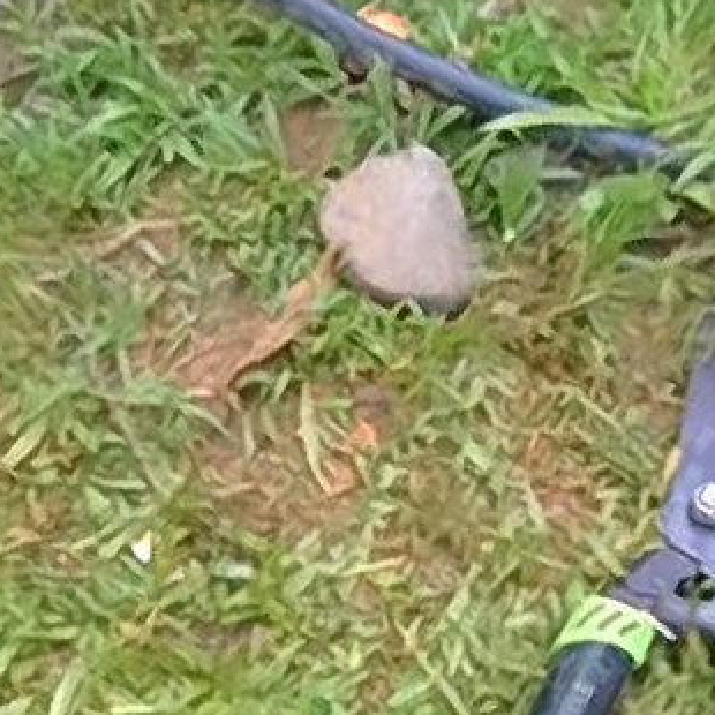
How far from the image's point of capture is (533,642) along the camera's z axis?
0.60m

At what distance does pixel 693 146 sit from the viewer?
0.72 metres

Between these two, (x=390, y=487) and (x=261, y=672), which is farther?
(x=390, y=487)

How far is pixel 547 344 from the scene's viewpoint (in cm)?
69.9

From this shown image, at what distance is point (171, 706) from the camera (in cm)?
59.2

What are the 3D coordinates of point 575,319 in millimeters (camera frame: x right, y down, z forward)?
(112, -19, 704)

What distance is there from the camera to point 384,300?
71.0 centimetres

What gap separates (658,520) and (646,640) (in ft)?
0.23

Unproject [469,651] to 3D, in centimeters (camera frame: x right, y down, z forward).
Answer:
(5.0, 13.0, 60.0)

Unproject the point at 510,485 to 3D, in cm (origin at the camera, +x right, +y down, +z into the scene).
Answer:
(7.4, 6.2, 65.6)

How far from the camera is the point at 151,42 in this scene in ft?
2.74

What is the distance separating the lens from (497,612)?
61.1cm

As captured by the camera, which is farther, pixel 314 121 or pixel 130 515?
pixel 314 121

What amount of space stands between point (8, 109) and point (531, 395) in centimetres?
35.5

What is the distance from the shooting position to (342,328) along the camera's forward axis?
2.316 feet

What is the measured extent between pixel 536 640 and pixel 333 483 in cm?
12.9

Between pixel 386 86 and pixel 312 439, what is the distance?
210 mm

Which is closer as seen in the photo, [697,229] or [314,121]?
[697,229]

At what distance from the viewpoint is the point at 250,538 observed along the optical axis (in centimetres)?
64.5

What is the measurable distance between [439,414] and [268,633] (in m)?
0.14

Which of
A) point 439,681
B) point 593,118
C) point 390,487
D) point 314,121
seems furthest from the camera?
point 314,121

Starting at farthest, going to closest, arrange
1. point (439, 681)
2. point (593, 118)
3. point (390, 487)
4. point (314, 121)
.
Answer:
point (314, 121) → point (593, 118) → point (390, 487) → point (439, 681)

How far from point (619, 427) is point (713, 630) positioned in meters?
0.12
